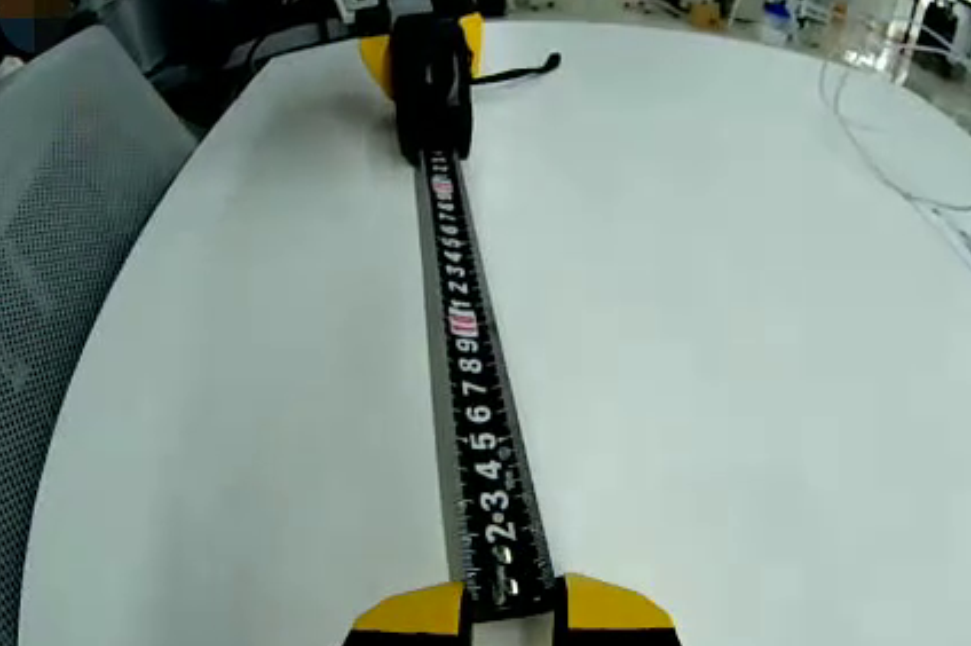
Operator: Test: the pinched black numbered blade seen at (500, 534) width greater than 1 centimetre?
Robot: yes
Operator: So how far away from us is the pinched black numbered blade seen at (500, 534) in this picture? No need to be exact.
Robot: That's 12 centimetres.
